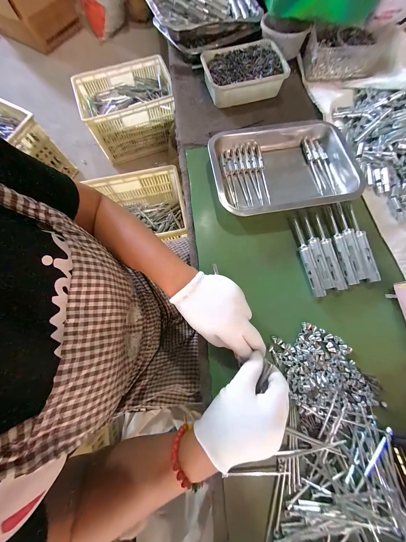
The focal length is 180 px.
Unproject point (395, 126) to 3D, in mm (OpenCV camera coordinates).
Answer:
(365, -274, 341)

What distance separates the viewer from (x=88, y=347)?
7.32 inches

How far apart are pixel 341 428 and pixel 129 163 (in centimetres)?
134.8

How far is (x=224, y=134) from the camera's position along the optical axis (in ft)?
1.137

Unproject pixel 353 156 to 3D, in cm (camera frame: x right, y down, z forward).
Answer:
(29.6, -22.5, 35.4)

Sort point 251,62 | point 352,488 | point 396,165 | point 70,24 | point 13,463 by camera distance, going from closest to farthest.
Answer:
point 13,463 → point 352,488 → point 396,165 → point 251,62 → point 70,24

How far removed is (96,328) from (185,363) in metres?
0.264

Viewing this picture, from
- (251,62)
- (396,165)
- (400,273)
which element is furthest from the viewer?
(251,62)

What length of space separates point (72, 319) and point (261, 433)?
0.734 ft

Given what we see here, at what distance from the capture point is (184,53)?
0.431 meters

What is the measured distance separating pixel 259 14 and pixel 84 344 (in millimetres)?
775

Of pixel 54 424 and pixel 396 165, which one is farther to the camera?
pixel 396 165

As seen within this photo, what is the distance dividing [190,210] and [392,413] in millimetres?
450

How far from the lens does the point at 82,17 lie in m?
1.046

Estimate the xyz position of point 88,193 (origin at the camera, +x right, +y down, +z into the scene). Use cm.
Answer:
(-18.6, -12.5, 29.2)

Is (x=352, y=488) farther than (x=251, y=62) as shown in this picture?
No

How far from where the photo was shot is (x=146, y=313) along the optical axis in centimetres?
38.2

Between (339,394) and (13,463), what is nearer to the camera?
(13,463)

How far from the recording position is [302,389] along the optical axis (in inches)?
10.25

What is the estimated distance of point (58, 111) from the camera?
1.399 m

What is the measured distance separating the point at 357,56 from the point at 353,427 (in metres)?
0.697

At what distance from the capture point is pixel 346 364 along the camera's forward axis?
269 mm

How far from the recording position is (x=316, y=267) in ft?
0.982
